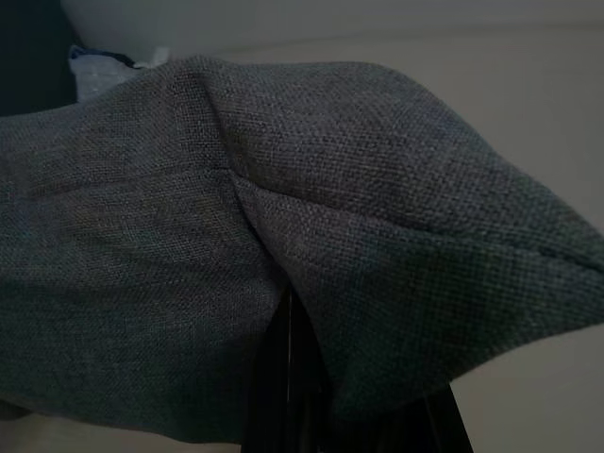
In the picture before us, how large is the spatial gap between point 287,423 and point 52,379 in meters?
0.089

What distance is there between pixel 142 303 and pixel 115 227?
2.1 cm

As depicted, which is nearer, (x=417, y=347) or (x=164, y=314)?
(x=417, y=347)

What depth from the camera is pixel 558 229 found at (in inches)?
2.24

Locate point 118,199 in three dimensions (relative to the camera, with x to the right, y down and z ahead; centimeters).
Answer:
(-4.7, -0.7, 10.0)

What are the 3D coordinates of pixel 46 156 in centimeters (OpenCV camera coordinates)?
(-7.2, -2.0, 11.0)

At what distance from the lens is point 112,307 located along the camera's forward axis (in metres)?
0.103

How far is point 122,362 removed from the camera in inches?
4.17

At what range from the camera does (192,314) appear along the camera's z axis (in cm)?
10.2

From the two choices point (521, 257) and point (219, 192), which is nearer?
point (521, 257)

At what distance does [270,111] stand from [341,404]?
0.192ft

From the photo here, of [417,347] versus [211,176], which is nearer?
[417,347]

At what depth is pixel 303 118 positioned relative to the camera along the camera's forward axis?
7.5 cm

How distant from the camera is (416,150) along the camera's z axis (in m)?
0.064

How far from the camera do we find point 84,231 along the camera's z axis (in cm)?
10.2

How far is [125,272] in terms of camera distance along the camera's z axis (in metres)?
0.100

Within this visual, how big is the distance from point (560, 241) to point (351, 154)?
3.5cm

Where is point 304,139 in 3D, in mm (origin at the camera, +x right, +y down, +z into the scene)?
(1, -16, 72)

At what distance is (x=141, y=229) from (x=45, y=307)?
0.124 ft

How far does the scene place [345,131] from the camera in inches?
2.75

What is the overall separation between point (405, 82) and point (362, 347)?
55 millimetres
